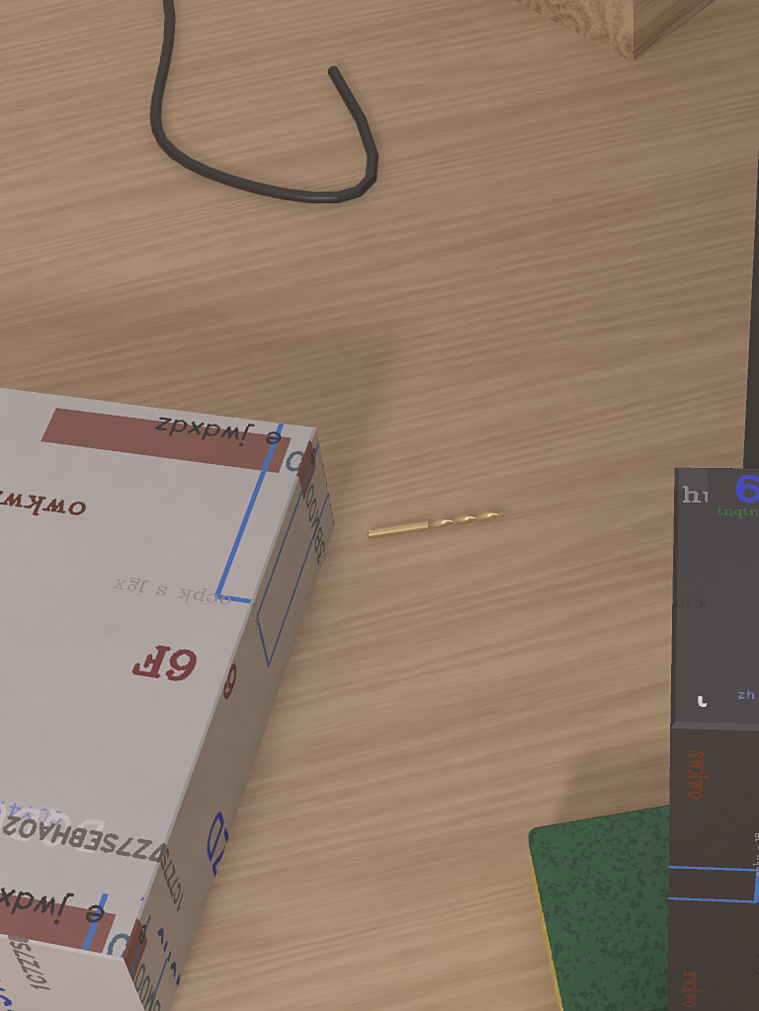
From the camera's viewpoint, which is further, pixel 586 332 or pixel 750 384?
pixel 586 332

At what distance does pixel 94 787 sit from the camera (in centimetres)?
63.1

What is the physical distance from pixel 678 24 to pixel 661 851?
1.397 feet

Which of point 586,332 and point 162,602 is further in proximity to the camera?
point 586,332

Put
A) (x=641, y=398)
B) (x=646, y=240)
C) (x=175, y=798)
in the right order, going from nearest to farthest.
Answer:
(x=175, y=798)
(x=641, y=398)
(x=646, y=240)

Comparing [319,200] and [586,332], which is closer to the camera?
[586,332]

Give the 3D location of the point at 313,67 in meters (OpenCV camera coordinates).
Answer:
(-0.029, -0.192, 0.924)

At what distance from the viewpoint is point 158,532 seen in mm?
692

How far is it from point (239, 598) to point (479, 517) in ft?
0.377

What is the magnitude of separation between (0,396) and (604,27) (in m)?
0.328

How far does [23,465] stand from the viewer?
2.352 ft

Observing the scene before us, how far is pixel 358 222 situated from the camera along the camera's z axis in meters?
0.858

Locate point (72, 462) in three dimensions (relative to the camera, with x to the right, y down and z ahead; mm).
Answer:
(-104, -15, 716)

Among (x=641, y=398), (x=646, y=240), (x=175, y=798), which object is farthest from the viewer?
(x=646, y=240)

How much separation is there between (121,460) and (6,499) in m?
0.040

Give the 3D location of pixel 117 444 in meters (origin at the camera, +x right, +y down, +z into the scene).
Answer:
(-0.089, -0.021, 0.719)

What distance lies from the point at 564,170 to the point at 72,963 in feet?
1.343

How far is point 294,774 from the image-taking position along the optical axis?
0.691 metres

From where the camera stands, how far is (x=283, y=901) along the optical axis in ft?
2.171

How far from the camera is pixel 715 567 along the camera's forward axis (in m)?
0.359

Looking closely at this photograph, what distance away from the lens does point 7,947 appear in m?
0.606

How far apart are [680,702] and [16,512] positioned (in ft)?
1.313

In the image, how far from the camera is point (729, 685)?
344 mm
